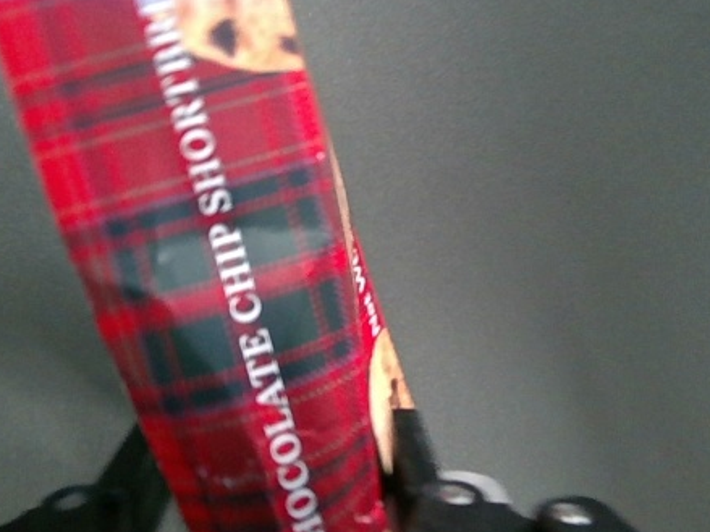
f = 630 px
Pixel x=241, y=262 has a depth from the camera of 10 cm.
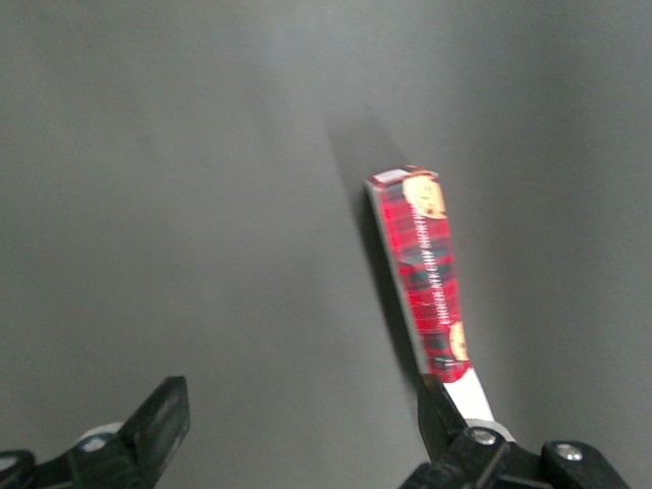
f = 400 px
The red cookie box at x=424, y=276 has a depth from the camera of 26 cm.
